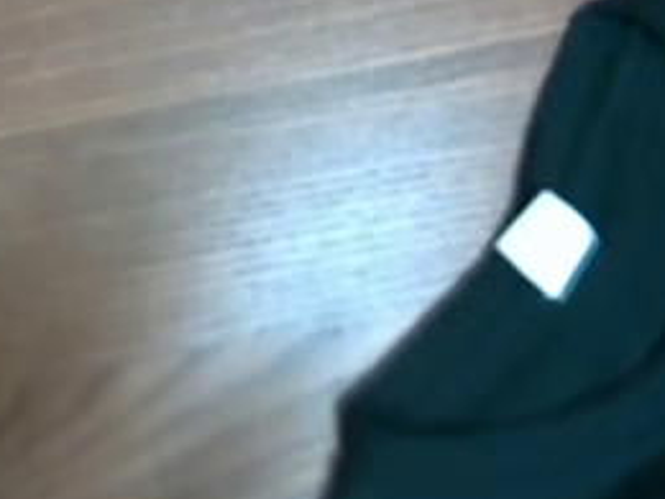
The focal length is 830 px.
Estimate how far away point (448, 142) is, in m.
0.311
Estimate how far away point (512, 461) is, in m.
0.307
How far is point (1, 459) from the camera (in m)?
0.307
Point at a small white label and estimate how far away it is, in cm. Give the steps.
Pixel: (548, 241)
Edge pixels: (520, 216), (582, 273)
Apparent size = sqrt((582 - 520)^2 + (273 - 216)^2) = 84 px
Physical size: about 3.1 cm
Distance from the camera = focal length * physical size / apparent size = 830 * 3.1 / 84 = 30.6 cm
